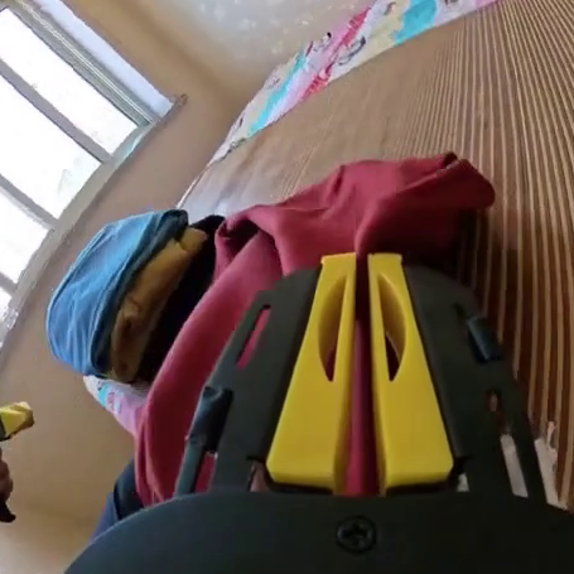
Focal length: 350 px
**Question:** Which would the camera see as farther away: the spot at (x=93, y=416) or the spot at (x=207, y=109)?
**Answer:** The spot at (x=207, y=109)

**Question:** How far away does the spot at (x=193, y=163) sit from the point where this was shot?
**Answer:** 7.9 ft

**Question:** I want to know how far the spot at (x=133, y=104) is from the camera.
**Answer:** 7.7 ft

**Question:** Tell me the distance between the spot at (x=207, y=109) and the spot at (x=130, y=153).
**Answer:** 2.2 ft

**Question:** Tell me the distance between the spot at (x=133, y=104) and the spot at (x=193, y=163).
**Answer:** 2.3 ft

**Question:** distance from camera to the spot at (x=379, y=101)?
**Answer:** 2.4 ft

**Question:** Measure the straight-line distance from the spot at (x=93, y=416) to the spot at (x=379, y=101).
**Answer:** 7.2 ft

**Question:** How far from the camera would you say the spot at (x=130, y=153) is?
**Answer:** 7.2 ft

